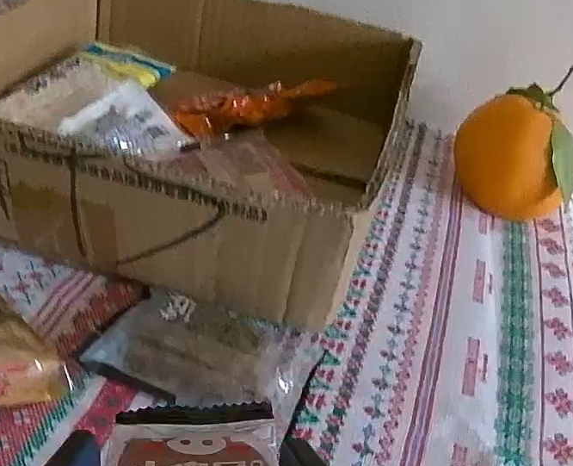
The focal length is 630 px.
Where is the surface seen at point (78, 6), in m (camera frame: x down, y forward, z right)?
(-0.175, 0.449, -0.152)

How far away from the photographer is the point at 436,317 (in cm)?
31.6

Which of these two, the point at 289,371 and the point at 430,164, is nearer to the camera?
the point at 289,371

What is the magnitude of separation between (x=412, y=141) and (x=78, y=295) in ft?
0.948

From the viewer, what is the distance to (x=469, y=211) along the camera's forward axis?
412mm

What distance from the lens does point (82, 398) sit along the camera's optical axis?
0.234 metres

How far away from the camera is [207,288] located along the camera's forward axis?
10.78 inches

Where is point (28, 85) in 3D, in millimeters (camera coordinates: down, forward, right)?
(-98, 381, -162)

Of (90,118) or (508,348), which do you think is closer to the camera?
(508,348)

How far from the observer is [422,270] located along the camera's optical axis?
0.347 m

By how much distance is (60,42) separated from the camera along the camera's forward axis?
44.0cm

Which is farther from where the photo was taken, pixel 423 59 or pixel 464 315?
pixel 423 59

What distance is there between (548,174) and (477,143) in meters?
0.051

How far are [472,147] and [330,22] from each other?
0.438 ft

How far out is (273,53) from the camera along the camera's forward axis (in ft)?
1.525

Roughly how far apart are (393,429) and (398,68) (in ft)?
0.915

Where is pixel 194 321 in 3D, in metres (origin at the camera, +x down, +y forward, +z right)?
(0.036, 0.255, -0.037)

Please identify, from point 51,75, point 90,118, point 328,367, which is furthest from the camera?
point 51,75

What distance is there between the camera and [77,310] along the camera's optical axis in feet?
0.893

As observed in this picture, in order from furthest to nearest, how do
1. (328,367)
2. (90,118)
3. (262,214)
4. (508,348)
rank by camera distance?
1. (90,118)
2. (508,348)
3. (328,367)
4. (262,214)

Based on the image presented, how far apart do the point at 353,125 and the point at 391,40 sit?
0.068m

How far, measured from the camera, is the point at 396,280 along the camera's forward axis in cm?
33.5

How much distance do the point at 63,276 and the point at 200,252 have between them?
0.076 meters
